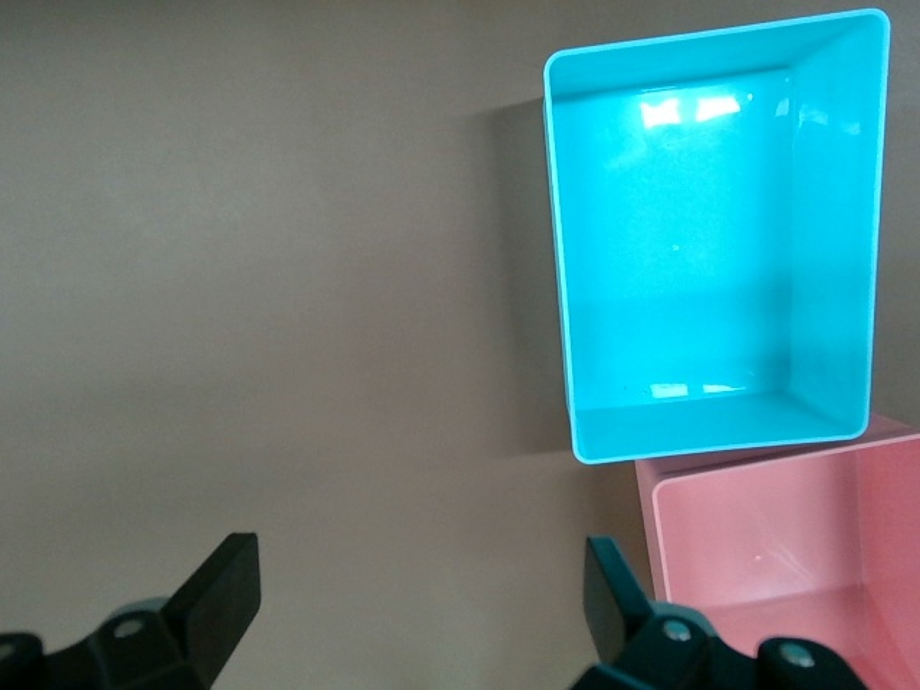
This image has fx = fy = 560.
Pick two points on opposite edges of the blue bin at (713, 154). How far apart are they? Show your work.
True size ≈ 31.5 cm
Opposite edges: (713, 31), (746, 446)
Size in pixels = √((746 − 713)² + (446 − 31)²) = 416 px
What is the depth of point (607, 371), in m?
0.546
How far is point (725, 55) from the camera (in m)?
0.431
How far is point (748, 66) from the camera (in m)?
0.471
